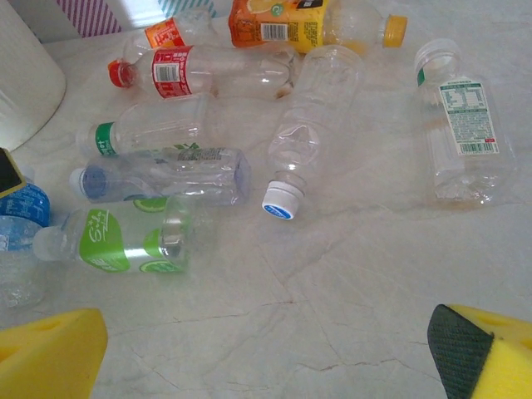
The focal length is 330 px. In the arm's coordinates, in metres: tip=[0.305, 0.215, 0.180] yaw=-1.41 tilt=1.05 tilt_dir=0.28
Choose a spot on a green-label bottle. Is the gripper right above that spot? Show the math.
Green-label bottle: pixel (116, 241)
Spot straight below the gripper: (317, 376)
Offset right in the image ≈ -0.144 m
Offset up in the image ≈ 0.093 m
Image right, in the arm's axes = (cos(yaw), sin(yaw)) = (cos(-1.41), sin(-1.41)) = (0.160, -0.987)
Image up, in the arm's axes = (-sin(yaw), cos(yaw)) = (0.987, 0.160)
Move = offset right · image right + offset up · image up = -0.144 · (0.160, -0.987) + 0.093 · (0.987, 0.160) = (0.069, 0.157) m
Target = tip + move = (0.305, 0.215) + (0.069, 0.157) = (0.374, 0.372) m
Distance to move = √(0.069² + 0.157²) = 0.171 m
Lined up (within 0.02 m)? 0.171 ≥ 0.02, so no
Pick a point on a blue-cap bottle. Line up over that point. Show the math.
Blue-cap bottle: pixel (311, 125)
Spot straight below the gripper: (317, 376)
Offset right in the image ≈ 0.017 m
Offset up in the image ≈ 0.184 m
Image right, in the arm's axes = (cos(yaw), sin(yaw)) = (cos(-1.41), sin(-1.41)) = (0.160, -0.987)
Image up, in the arm's axes = (-sin(yaw), cos(yaw)) = (0.987, 0.160)
Move = offset right · image right + offset up · image up = 0.017 · (0.160, -0.987) + 0.184 · (0.987, 0.160) = (0.184, 0.013) m
Target = tip + move = (0.305, 0.215) + (0.184, 0.013) = (0.489, 0.228) m
Distance to move = √(0.184² + 0.013²) = 0.184 m
Lined up to begin with (within 0.02 m)? 0.184 ≥ 0.02, so no
